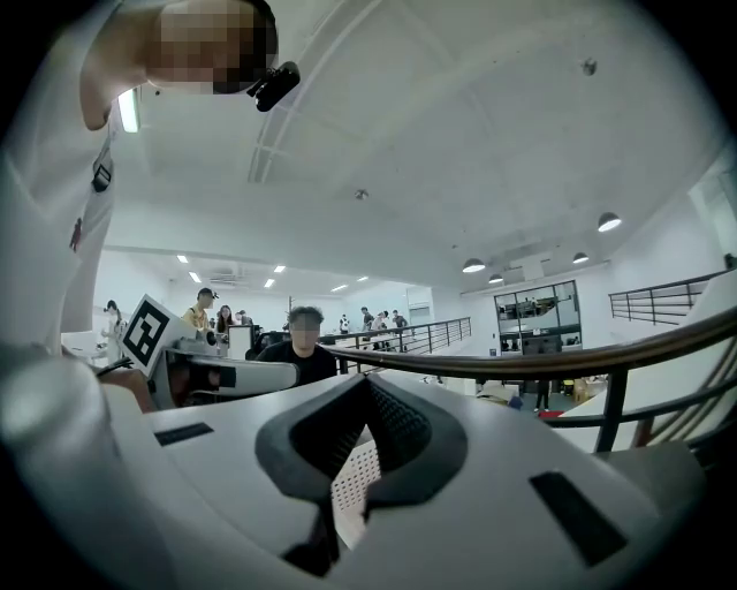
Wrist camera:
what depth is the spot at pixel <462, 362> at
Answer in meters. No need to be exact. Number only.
0.6

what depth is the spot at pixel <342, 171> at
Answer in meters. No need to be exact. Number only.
2.3

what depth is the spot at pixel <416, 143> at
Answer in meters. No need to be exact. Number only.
1.9

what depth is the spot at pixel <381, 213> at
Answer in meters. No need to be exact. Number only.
3.3

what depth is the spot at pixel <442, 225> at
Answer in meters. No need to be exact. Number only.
3.5

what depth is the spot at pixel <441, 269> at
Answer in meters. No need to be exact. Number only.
4.9

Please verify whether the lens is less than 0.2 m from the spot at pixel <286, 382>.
yep

